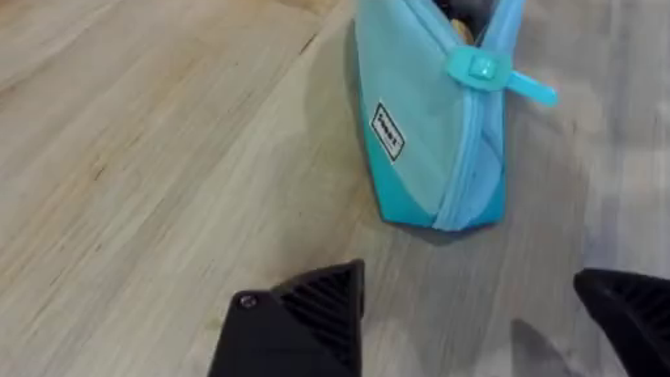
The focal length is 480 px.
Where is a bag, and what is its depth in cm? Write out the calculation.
Location: (436, 79)
Opposite edges: (452, 25), (467, 227)
Span in the image = √((467 - 452)² + (227 - 25)²) = 203 px
Actual span ≈ 10.5 cm
Distance from the camera = focal length · actual span / span in the image = 480 · 10.5 / 203 = 24.8 cm
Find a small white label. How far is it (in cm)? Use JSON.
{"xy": [384, 127], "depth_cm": 27.9}
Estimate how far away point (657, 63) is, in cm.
42.2
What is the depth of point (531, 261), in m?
0.29
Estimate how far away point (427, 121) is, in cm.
24.9
